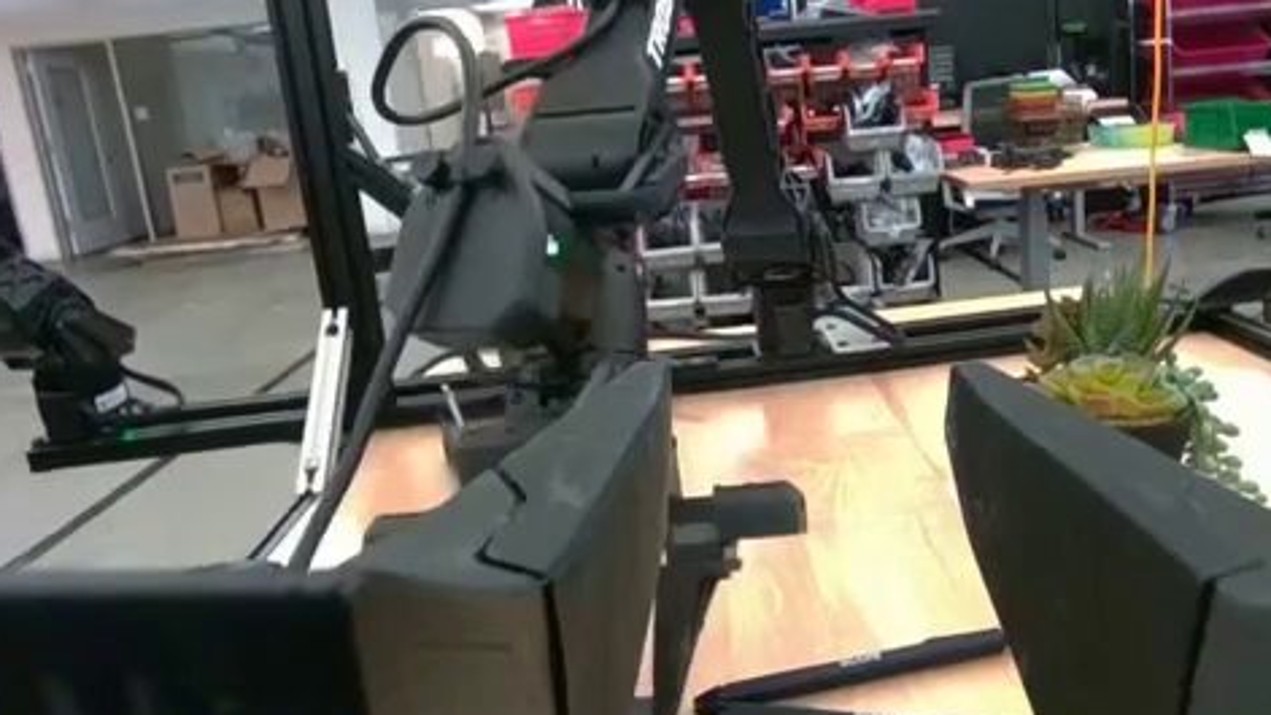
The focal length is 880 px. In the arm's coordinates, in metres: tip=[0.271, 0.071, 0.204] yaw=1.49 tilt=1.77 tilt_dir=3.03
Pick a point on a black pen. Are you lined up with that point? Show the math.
Black pen: pixel (848, 673)
Going straight down, the gripper lands: below the picture
Gap right in the picture ≈ 0.016 m
Gap up in the picture ≈ 0.232 m
Picture right, in the arm's axes = (cos(yaw), sin(yaw)) = (cos(1.49), sin(1.49)) = (0.081, 0.997)
Picture up, in the arm's axes = (-sin(yaw), cos(yaw)) = (-0.997, 0.081)
Move = gap right * picture right + gap up * picture up = 0.016 * (0.081, 0.997) + 0.232 * (-0.997, 0.081) = (-0.230, 0.035) m
Goal = tip + move = (0.271, 0.071) + (-0.230, 0.035) = (0.041, 0.106) m
Distance to move = sqrt((-0.230)^2 + 0.035^2) = 0.233 m
Lined up (within 0.02 m)? 0.233 >= 0.02, so no
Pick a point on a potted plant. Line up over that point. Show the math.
Potted plant: pixel (1118, 368)
Going straight down, the gripper lands: below the picture
Gap right in the picture ≈ 0.190 m
Gap up in the picture ≈ 0.356 m
Picture right, in the arm's axes = (cos(yaw), sin(yaw)) = (cos(1.49), sin(1.49)) = (0.081, 0.997)
Picture up, in the arm's axes = (-sin(yaw), cos(yaw)) = (-0.997, 0.081)
Move = gap right * picture right + gap up * picture up = 0.190 * (0.081, 0.997) + 0.356 * (-0.997, 0.081) = (-0.340, 0.218) m
Goal = tip + move = (0.271, 0.071) + (-0.340, 0.218) = (-0.069, 0.289) m
Distance to move = sqrt((-0.340)^2 + 0.218^2) = 0.404 m
Already lined up (within 0.02 m)? 0.404 >= 0.02, so no
